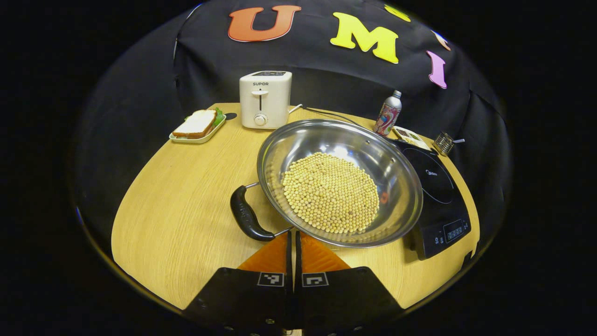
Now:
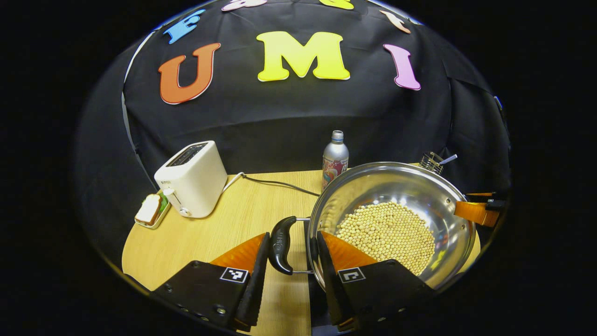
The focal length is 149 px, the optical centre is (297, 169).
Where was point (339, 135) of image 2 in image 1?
[399, 93]
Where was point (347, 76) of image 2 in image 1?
[396, 62]
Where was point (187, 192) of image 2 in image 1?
[278, 98]
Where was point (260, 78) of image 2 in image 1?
[332, 41]
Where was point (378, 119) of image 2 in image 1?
[410, 98]
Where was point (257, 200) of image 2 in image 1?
hidden
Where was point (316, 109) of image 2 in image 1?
[369, 76]
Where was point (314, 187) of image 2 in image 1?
[366, 126]
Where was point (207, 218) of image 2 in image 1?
hidden
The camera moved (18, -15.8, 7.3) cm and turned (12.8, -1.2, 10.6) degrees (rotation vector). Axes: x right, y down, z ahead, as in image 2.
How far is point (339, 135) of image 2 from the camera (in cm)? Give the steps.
Match in image 1: (399, 93)
Lens distortion: too large to triangulate
Depth: about 29.7 cm
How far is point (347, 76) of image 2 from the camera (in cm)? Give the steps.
Match in image 1: (396, 62)
Lens distortion: too large to triangulate
Depth: about 43.4 cm
